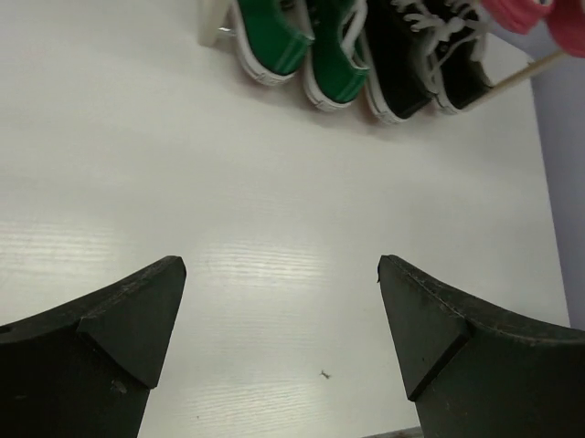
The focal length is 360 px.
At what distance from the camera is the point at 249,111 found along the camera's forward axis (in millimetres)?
411

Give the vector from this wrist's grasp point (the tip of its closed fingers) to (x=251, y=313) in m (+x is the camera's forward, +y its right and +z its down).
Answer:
(0.217, -0.038, 0.075)

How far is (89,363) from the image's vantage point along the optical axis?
0.271ft

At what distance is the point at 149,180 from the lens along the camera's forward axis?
345 millimetres

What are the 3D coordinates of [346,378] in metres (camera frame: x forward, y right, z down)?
(0.403, 0.059, 0.175)

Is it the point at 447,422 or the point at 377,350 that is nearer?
the point at 447,422

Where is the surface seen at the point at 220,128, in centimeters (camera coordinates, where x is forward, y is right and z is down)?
(39.1, -8.1, -10.5)

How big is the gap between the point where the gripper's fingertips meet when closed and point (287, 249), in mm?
251

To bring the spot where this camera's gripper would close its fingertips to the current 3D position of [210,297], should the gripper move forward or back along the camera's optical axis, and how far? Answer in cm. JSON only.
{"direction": "forward", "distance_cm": 20.1}

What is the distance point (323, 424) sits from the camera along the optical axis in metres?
0.38

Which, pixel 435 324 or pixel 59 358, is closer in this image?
pixel 59 358

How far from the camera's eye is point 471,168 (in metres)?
0.59

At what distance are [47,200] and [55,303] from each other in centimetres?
8.8

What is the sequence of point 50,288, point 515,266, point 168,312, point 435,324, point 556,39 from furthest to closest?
point 515,266 > point 556,39 > point 50,288 > point 168,312 > point 435,324

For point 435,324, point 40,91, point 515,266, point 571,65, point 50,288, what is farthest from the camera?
point 571,65

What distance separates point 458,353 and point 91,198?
327 millimetres

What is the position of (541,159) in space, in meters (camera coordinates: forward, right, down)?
(0.708, 0.494, -0.130)

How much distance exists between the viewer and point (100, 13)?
353 mm

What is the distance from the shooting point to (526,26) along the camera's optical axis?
32.6 cm

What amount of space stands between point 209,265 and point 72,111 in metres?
0.19

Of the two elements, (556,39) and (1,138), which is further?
(556,39)

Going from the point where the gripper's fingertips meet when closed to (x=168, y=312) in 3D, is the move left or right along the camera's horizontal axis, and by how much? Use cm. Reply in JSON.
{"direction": "left", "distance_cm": 4.1}

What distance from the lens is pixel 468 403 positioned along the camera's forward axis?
7.7 centimetres

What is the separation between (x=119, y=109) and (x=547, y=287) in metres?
0.71

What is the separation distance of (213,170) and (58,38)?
0.605 feet

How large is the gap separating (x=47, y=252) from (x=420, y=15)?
482 millimetres

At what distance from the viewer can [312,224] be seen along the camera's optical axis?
1.386ft
